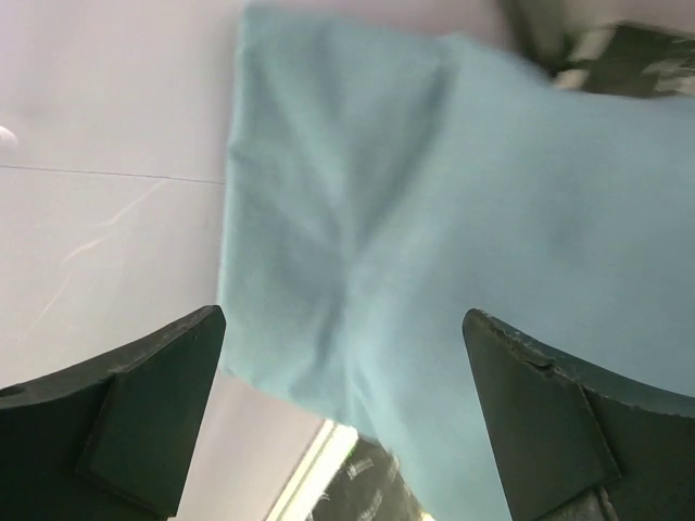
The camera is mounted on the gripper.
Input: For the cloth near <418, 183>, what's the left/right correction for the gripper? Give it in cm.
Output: right 3.4cm
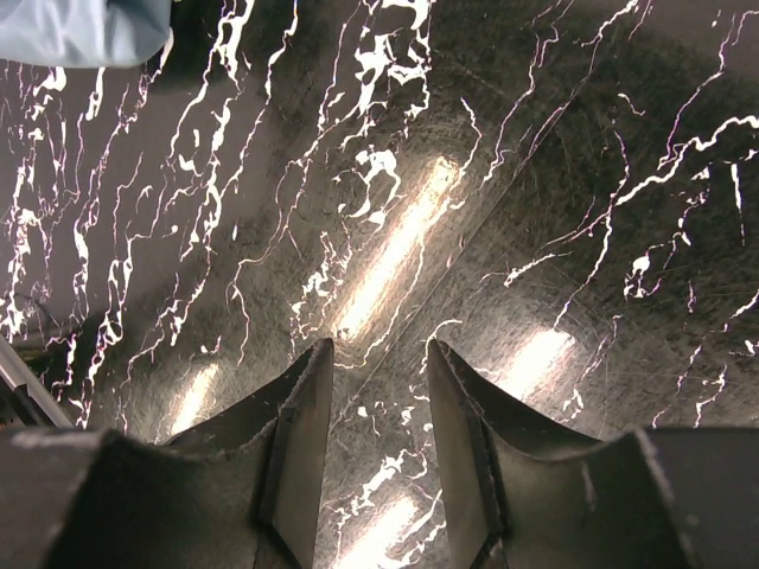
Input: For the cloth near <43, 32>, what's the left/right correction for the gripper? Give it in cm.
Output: left 19.6cm
